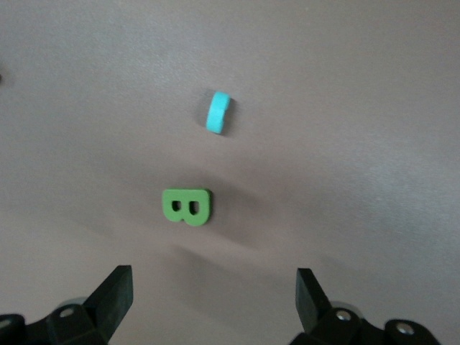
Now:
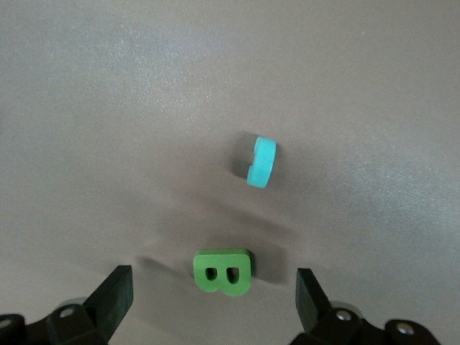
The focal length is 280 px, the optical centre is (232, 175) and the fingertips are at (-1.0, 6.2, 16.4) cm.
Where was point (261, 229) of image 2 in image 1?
[220, 172]
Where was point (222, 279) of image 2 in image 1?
[185, 211]
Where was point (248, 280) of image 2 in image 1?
[206, 212]
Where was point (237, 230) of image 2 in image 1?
[199, 171]
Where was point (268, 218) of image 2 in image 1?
[225, 162]
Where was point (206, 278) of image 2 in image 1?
[172, 209]
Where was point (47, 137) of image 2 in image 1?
[49, 88]
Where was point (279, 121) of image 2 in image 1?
[235, 78]
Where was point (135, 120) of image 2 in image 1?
[121, 76]
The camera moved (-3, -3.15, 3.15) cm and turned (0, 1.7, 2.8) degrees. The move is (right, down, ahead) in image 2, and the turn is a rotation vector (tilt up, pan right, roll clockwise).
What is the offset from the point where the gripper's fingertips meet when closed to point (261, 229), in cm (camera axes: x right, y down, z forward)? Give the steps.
Match in image 1: (220, 172)
Lens distortion: small
Corrected for the turn = (220, 172) rotated by (0, -1.7, -2.8) degrees = (212, 173)
Parallax in y = 173 - 229 = -56 px
Pixels from centre = 173 - 175 = -2 px
Depth = (focal length × move down - pixels from centre × move ahead) / parallax = (280 × (-3.15) - (-2) × 3.15) / (-56) = (-882 - (-6.3)) / (-56) = -875.7 / (-56) = 15.6 cm
Right of the camera = (x - centre x) × depth / focal length = (261 - 232) × 15.6 / 280 = 1.6 cm
Down from the camera = (y - centre y) × depth / focal length = (229 - 175) × 15.6 / 280 = 3.0 cm
From the fingertips = (right, down, depth) - fingertips = (1.6, 3.0, 15.6) - (-1.0, 6.2, 16.4) = (2.6, -3.2, -0.8) cm
If I closed now, would that point be between the fingertips? no
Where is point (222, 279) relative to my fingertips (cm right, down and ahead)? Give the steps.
Match in image 1: (185, 211)
Lens distortion: small
Corrected for the turn = (185, 211) rotated by (0, -1.7, -2.8) degrees = (178, 214)
Parallax in y = 214 - 279 = -65 px
Pixels from centre = 214 - 175 = 39 px
Depth = (focal length × move down - pixels from centre × move ahead) / parallax = (280 × (-3.15) - 39 × 3.15) / (-65) = (-882 - 122.85) / (-65) = -1004.85 / (-65) = 15.5 cm
Right of the camera = (x - centre x) × depth / focal length = (222 - 232) × 15.5 / 280 = -0.6 cm
Down from the camera = (y - centre y) × depth / focal length = (279 - 175) × 15.5 / 280 = 5.8 cm
From the fingertips = (right, down, depth) - fingertips = (-0.6, 5.8, 15.5) - (-1.0, 6.2, 16.4) = (0.4, -0.4, -0.9) cm
If I closed now, would that point be between the fingertips? yes
